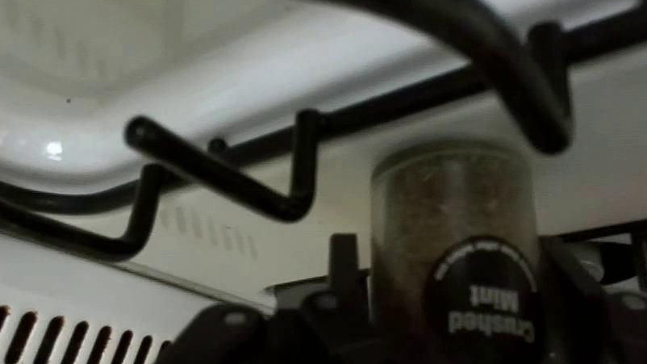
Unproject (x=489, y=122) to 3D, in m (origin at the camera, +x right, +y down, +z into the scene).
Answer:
(0.039, -0.014, 0.141)

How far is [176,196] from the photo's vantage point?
18.9 centimetres

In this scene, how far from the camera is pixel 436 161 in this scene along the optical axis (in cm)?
14.8

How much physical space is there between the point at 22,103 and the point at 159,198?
0.180 ft

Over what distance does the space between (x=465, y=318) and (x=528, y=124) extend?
5.2cm

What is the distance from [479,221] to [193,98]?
88 mm

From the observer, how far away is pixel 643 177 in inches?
6.49

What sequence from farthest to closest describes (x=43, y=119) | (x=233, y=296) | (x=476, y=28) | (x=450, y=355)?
(x=233, y=296), (x=43, y=119), (x=450, y=355), (x=476, y=28)

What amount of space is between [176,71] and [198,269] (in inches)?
4.52

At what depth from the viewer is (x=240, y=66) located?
6.33 inches

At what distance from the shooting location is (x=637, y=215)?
0.628 ft

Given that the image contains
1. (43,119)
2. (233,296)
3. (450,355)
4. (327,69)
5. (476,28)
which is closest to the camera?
(476,28)

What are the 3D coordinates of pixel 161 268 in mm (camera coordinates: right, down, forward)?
(-71, 38, 258)

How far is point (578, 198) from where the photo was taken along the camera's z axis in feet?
0.592

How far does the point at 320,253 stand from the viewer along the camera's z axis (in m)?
0.235

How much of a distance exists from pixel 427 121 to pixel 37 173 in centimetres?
13.5

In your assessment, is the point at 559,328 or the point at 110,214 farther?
the point at 110,214

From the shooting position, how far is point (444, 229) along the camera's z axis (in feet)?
0.460

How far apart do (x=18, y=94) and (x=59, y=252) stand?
71mm

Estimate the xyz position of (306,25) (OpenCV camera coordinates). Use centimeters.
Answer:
(-0.4, -3.8, 14.7)

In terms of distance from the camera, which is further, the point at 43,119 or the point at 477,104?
the point at 43,119

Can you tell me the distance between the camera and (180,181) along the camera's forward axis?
0.594 feet

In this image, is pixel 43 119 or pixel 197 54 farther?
pixel 43 119
